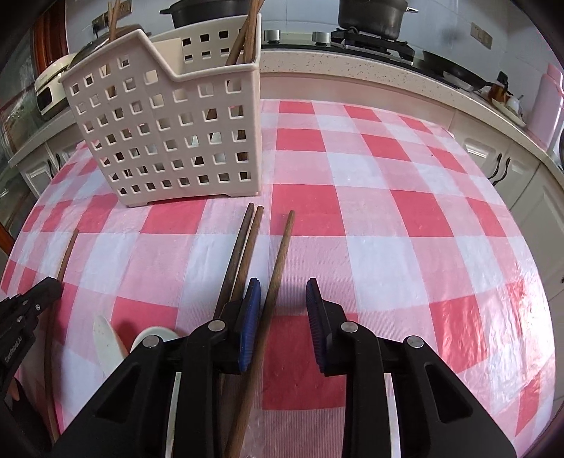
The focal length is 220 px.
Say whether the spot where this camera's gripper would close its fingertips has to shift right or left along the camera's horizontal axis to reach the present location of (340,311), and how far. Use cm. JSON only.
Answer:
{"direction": "right", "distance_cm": 2.2}

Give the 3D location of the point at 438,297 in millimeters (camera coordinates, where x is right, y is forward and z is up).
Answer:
(114, 125, -47)

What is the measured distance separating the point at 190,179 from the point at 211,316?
106mm

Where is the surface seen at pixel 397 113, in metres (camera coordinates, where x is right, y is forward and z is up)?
(0.223, 0.337, 0.235)

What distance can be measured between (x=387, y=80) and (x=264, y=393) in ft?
1.467

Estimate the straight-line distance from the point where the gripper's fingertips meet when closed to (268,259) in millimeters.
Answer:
28

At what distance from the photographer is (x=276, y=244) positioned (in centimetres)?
15.3

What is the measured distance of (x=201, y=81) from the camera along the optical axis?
3.83 inches

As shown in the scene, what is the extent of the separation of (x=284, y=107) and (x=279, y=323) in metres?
0.322

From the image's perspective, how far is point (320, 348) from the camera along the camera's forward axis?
67mm

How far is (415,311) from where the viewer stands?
4.75 inches

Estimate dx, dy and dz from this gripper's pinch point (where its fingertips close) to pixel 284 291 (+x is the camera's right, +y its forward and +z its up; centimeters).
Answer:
(0.0, 0.3, 0.0)

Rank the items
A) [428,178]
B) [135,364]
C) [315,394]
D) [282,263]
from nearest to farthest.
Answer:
[135,364]
[315,394]
[282,263]
[428,178]

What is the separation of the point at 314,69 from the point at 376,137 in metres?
0.160

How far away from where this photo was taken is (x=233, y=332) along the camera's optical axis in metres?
0.070

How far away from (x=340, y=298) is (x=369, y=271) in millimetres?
30

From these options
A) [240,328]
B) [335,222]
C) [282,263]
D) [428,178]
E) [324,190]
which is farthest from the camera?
[428,178]

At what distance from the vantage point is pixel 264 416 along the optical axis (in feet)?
0.280

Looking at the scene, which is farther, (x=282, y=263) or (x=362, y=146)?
(x=362, y=146)

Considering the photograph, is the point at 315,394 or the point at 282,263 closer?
the point at 315,394

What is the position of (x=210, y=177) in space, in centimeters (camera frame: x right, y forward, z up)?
(-5.6, 15.9, 4.4)

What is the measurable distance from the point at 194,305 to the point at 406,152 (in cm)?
29.3

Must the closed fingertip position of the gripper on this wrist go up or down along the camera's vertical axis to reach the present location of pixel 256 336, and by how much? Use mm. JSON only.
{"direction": "down", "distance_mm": 23}

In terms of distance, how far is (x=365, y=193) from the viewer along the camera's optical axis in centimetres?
18.7

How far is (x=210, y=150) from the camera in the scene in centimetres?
14.0

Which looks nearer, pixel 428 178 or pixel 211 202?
pixel 211 202

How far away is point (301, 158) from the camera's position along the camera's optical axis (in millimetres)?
219
